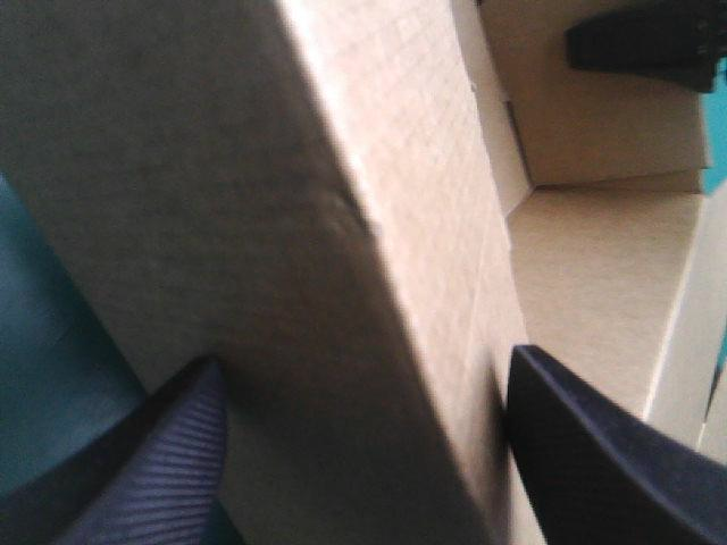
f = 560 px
Guess how far the thick wall at <342, 261> is from the lens.
Approx. 82 millimeters.
Could you estimate how far the surface at <474, 330> is from the camera?
Approx. 115 millimeters.
The surface at <544, 523> or the surface at <599, 128>: which one is farther away from the camera?
The surface at <599, 128>.
Tell me whether the surface at <611, 516> is closer to the camera than the surface at <147, 169>. (Y/N)
Y.
130 millimeters: is the surface at <274, 112> farther than that from the camera? (Y/N)
N.
What is the depth value of the surface at <258, 525>?
Approx. 159 millimeters.
